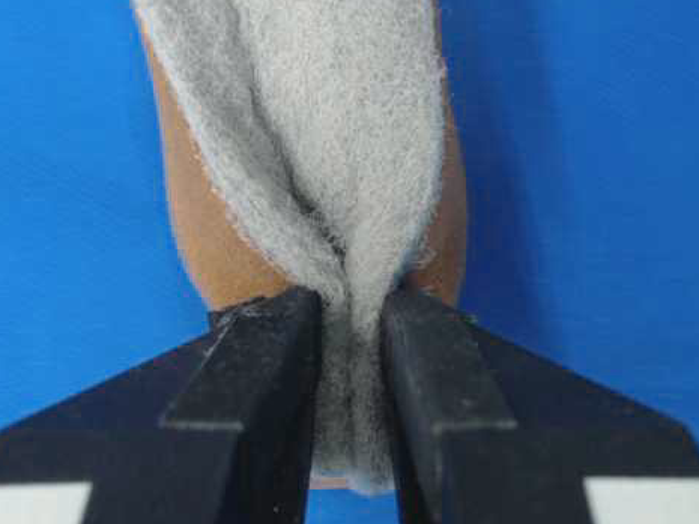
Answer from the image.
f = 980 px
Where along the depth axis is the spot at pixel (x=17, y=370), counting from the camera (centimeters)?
About 19 cm from the camera.
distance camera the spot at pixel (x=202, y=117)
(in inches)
About 6 in from the camera.
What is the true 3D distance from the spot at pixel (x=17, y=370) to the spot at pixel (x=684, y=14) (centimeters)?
15 cm or so.
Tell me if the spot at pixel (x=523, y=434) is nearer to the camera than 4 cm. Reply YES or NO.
NO.
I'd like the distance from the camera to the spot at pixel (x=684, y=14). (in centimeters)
About 20 cm.
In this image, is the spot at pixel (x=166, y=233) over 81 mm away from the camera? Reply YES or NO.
YES.
